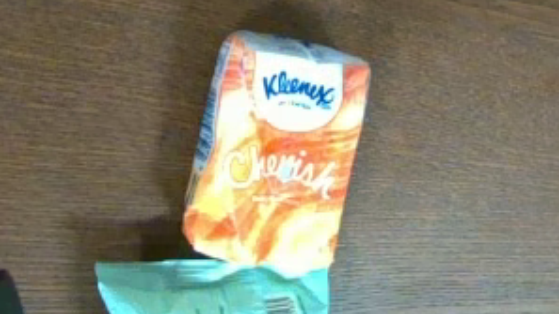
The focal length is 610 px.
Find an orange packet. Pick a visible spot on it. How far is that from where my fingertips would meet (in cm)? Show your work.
Where the fingertips would meet: at (323, 301), depth ≈ 9.5 cm
Orange packet: at (283, 115), depth ≈ 20.8 cm
Ahead = object depth - fingertip depth = 20.8 - 9.5 = 11.3 cm
Right of the fingertips ≈ -1.5 cm
Down from the fingertips ≈ -2.4 cm
Straight-line distance = √(ahead² + right² + down²) = √(11.3² + (-1.5)² + (-2.4)²) = 11.6 cm
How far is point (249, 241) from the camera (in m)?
0.209
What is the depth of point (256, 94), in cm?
20.3
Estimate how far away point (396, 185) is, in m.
0.258
